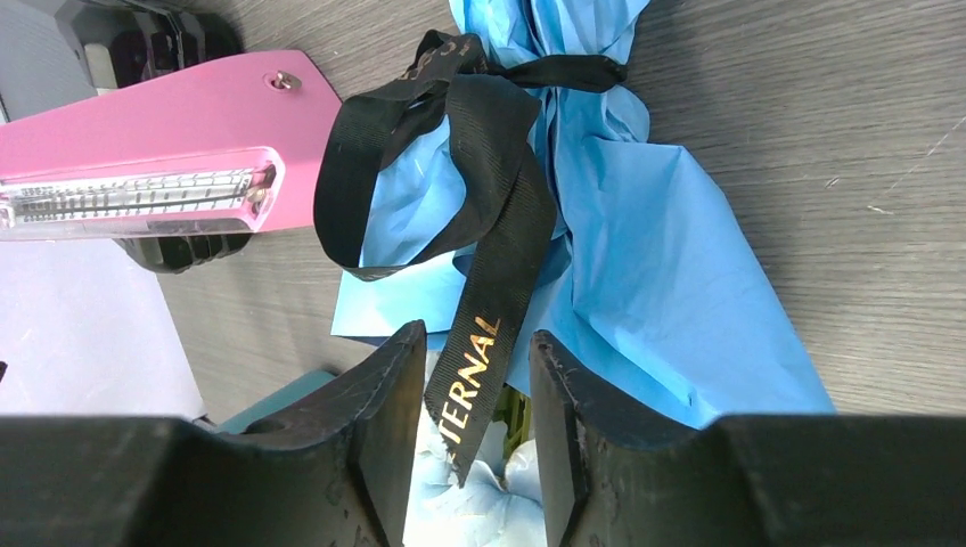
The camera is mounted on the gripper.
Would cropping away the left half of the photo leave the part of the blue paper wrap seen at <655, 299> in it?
yes
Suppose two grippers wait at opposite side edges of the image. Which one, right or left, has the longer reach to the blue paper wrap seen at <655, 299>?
left
